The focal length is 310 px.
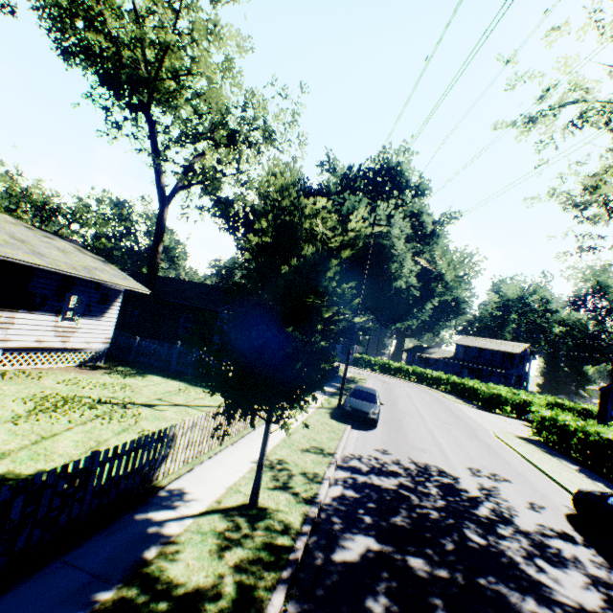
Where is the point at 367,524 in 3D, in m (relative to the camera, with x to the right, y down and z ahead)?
(1.41, 5.05, 7.10)

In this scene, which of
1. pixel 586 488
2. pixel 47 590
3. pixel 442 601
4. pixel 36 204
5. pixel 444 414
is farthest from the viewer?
pixel 36 204

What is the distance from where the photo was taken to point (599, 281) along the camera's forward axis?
2879 inches

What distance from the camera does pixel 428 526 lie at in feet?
24.7

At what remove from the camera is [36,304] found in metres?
13.3

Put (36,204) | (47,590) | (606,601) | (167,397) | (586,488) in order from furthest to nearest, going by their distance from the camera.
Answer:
(36,204)
(167,397)
(586,488)
(606,601)
(47,590)

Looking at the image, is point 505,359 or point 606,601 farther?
point 505,359

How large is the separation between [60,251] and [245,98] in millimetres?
21824

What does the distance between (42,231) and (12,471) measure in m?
15.6

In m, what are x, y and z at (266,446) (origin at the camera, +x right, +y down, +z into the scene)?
(-0.88, 3.10, 6.78)

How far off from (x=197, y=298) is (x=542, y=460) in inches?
941

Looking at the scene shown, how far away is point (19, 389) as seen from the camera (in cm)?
1094

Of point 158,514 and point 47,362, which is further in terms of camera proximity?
point 47,362

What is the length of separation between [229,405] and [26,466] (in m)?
4.70

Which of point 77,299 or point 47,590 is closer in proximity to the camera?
point 47,590

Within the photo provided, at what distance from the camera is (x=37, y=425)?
28.0 feet

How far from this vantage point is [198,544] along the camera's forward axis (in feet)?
17.3

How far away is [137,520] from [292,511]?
10.1ft

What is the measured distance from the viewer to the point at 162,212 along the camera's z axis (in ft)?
72.3

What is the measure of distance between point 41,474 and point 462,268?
113ft

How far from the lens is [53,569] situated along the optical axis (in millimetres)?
4273

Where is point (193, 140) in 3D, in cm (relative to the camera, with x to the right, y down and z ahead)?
(-997, -1472, 2716)

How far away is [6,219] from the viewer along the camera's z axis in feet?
49.7
